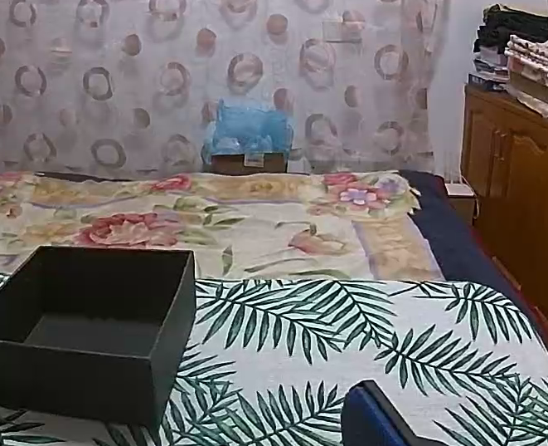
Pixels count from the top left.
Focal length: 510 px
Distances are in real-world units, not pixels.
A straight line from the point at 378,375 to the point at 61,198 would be 1.29 meters long.
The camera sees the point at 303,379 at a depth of 0.33 meters.
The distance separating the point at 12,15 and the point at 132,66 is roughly 0.60 meters.
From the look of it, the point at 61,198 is 1.41 meters from the camera.
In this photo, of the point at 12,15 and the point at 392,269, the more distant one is the point at 12,15.
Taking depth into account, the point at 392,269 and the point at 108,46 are 1.57 meters apart.
